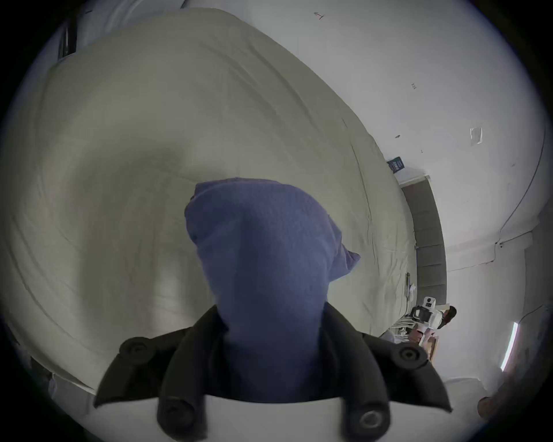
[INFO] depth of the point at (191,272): 13.5 cm
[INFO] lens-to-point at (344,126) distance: 52.4 cm
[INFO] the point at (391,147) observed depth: 101.2 cm
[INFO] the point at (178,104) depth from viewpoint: 15.1 cm
